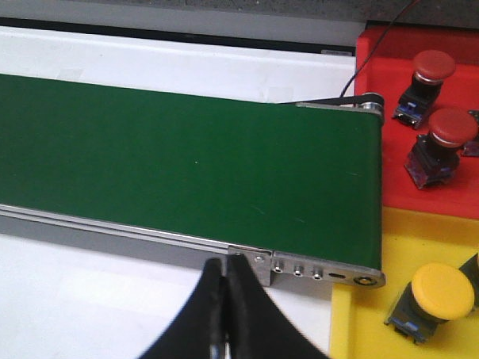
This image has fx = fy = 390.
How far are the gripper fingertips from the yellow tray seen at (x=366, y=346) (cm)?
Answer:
24.4
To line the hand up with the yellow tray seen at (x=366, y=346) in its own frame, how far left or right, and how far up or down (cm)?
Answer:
10.9 to the right, then 16.0 down
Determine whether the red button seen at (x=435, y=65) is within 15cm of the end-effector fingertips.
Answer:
No.
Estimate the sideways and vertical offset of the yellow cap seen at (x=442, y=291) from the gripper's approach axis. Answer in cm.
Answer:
13.9 to the right, then 8.6 down
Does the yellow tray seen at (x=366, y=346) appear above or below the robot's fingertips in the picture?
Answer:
Below.
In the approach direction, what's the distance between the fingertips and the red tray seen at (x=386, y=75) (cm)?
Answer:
39.6
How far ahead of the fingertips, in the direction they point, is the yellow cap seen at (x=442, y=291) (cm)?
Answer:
11.8
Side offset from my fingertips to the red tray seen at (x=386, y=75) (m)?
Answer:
0.193 to the right
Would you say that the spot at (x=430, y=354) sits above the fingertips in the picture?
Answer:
No.
